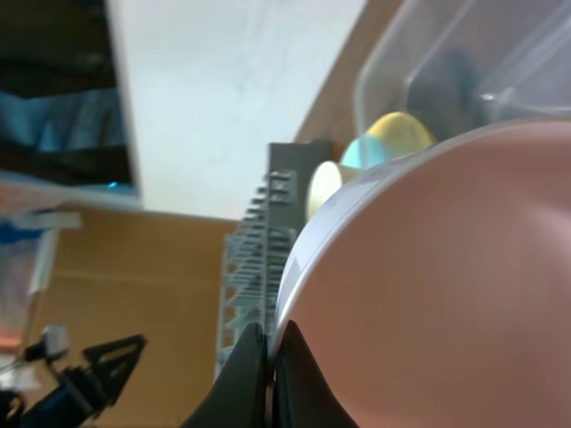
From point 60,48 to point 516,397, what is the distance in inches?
40.46

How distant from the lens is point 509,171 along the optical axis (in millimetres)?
117

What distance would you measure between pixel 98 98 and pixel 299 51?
0.615 m

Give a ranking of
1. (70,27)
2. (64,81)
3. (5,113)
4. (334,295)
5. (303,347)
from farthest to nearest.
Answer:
(5,113)
(64,81)
(70,27)
(334,295)
(303,347)

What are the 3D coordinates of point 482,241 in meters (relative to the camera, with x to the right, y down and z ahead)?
(0.067, 0.010, 0.135)

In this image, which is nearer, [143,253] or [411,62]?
[411,62]

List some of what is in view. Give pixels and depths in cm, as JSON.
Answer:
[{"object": "white bowl", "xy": [484, 274], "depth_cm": 13.9}]

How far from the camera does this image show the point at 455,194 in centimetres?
12.3

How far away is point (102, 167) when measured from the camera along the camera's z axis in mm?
1166

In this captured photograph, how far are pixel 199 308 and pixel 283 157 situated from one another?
688 millimetres

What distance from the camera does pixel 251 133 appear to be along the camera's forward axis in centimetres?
84.2

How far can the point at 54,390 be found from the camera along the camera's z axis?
0.450m

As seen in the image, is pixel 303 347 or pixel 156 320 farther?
pixel 156 320

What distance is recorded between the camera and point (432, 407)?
145 mm

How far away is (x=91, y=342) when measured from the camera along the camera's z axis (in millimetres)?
1020

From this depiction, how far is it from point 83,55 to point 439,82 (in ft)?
2.850

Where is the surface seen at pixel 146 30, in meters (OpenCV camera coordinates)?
(-0.218, -0.289, 0.592)

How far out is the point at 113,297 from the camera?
1.078 m
